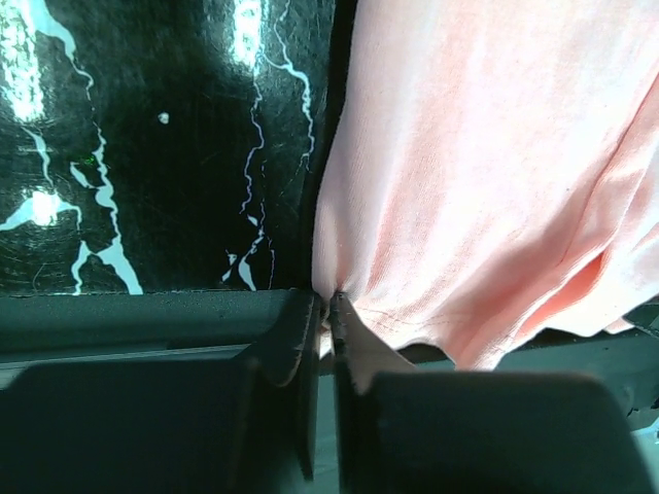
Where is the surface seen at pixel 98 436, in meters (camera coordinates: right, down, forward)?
(-0.018, 0.014, 0.031)

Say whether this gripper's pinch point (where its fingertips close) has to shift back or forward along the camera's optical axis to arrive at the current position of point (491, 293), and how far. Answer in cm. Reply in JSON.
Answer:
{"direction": "forward", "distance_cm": 2.2}

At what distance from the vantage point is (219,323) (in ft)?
0.439

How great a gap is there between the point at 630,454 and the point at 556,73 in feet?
0.402

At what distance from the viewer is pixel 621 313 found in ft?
0.674

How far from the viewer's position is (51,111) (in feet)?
0.286

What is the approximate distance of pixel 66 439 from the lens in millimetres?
30

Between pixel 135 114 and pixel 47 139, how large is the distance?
0.020 m

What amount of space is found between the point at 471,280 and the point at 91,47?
14.3 cm

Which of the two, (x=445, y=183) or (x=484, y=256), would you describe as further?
(x=484, y=256)

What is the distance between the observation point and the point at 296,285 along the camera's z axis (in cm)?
13.6

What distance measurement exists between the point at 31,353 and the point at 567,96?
0.181 metres

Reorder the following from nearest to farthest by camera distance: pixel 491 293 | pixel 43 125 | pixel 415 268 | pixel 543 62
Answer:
pixel 43 125
pixel 543 62
pixel 415 268
pixel 491 293

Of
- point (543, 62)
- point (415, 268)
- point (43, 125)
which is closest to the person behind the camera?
point (43, 125)

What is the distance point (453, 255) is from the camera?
14.9cm

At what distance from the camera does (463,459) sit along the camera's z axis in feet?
0.097

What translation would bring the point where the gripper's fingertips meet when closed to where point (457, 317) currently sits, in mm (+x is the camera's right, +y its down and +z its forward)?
(57, 10, 24)

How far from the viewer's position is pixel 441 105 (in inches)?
4.58

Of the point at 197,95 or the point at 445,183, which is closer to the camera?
the point at 197,95

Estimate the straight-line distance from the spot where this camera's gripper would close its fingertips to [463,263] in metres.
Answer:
0.055

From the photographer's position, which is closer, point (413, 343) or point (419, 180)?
point (419, 180)

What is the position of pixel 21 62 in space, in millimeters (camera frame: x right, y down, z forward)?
(-63, -38, 81)

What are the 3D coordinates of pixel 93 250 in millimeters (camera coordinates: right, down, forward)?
(-63, 0, 106)

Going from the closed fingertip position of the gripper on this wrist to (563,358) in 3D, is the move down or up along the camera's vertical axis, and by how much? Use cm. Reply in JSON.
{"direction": "down", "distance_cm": 4.3}

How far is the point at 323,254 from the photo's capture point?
12.9cm

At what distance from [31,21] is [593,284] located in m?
0.209

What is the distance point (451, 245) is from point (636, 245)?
95 millimetres
